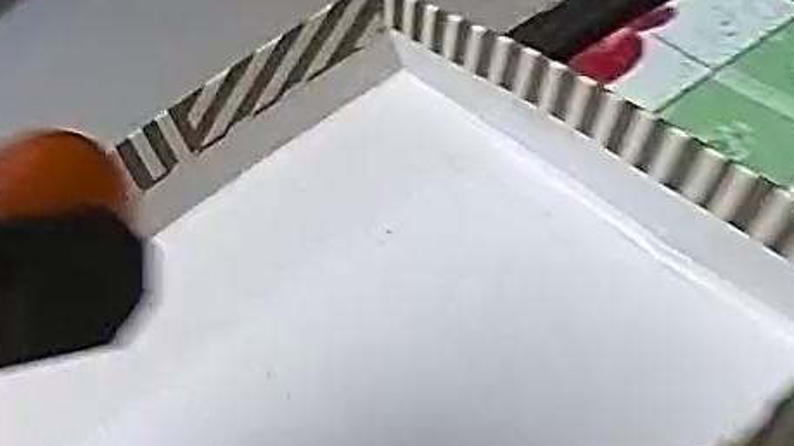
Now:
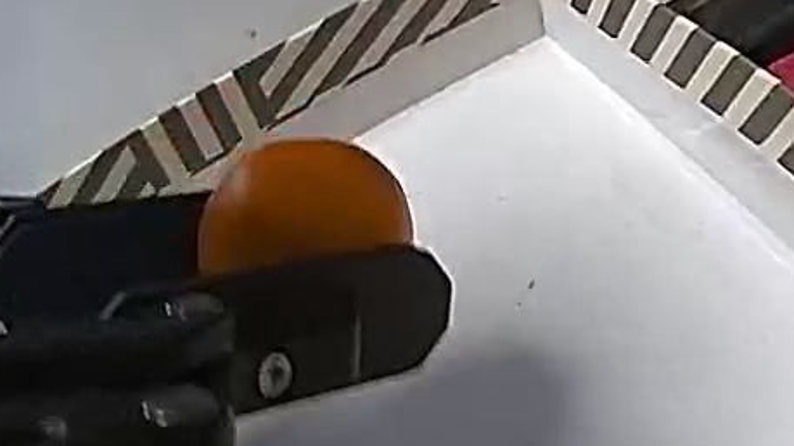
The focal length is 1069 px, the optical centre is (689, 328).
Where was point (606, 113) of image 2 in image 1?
[444, 107]
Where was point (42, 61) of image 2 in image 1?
out of view
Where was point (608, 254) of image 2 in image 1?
[445, 197]
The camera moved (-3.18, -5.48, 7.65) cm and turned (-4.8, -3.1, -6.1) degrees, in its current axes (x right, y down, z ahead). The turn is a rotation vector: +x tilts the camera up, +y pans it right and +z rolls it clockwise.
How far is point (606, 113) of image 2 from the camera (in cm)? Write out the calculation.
Match in image 1: (444, 107)
Lens distortion: too large to triangulate
Estimated depth: about 25.7 cm
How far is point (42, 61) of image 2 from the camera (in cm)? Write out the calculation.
Match in image 1: out of view, so can't triangulate
Estimated depth: about 204.7 cm
